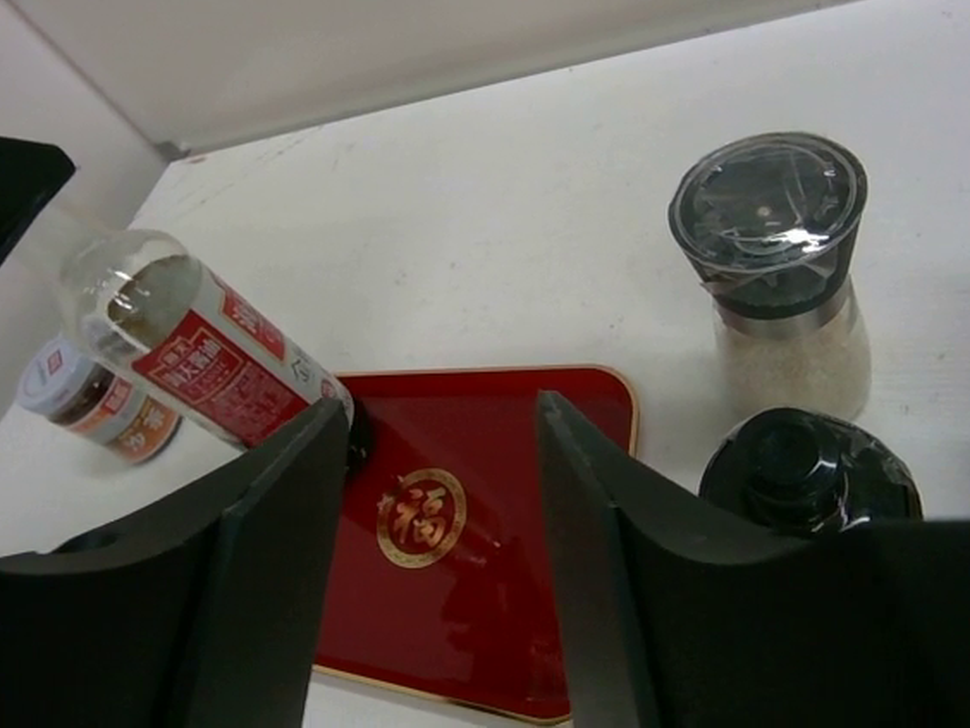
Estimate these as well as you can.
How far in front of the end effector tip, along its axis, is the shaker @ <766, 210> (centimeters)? 8.9cm
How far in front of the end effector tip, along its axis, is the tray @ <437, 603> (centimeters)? 2.7cm
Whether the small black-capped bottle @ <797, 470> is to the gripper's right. Yes
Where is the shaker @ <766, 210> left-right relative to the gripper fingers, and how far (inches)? Right by 4.2in
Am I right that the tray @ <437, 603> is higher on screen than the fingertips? No
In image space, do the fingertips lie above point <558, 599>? Yes
